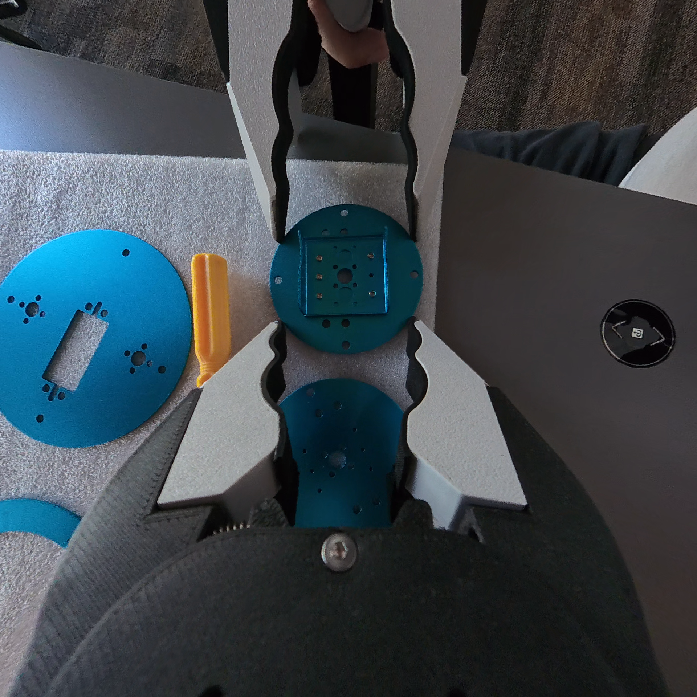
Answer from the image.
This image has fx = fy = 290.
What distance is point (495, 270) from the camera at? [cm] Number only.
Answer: 15.7
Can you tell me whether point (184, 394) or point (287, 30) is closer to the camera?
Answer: point (287, 30)
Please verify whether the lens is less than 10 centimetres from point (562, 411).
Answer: no
